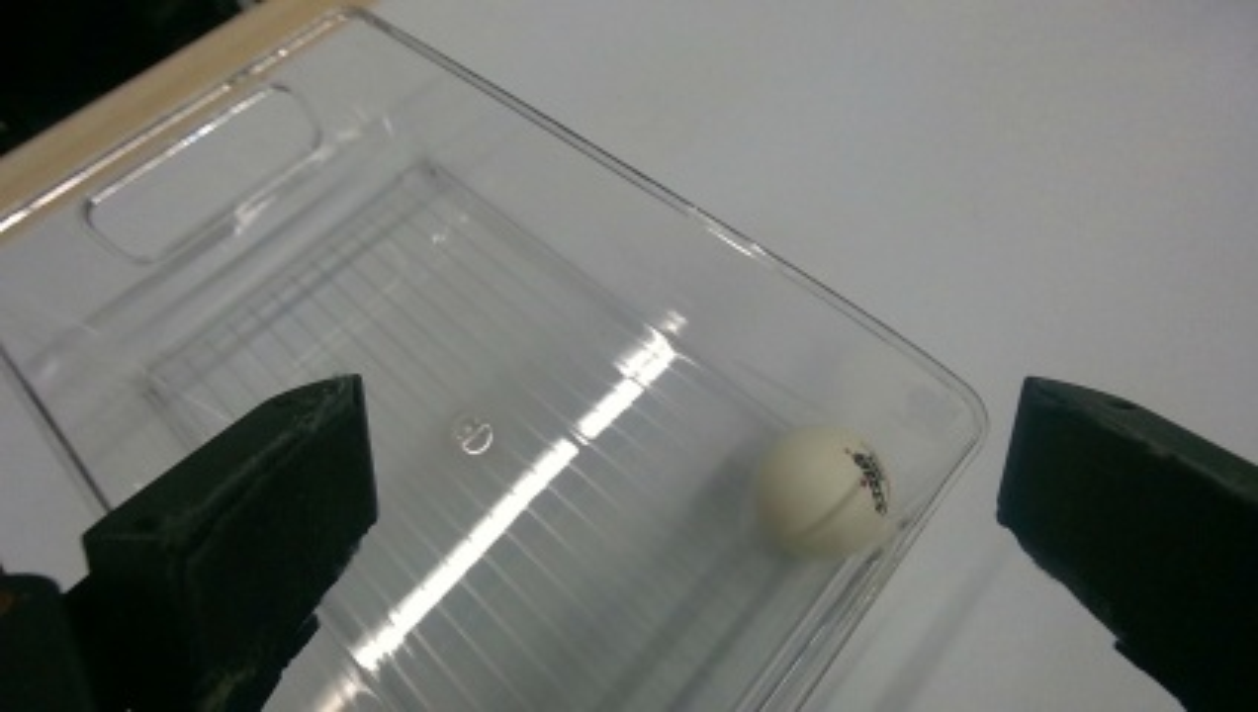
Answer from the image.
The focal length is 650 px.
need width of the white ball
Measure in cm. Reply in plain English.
3.6 cm
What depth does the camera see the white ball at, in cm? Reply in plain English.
17.7 cm.
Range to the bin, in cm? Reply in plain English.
Close to 29.2 cm.
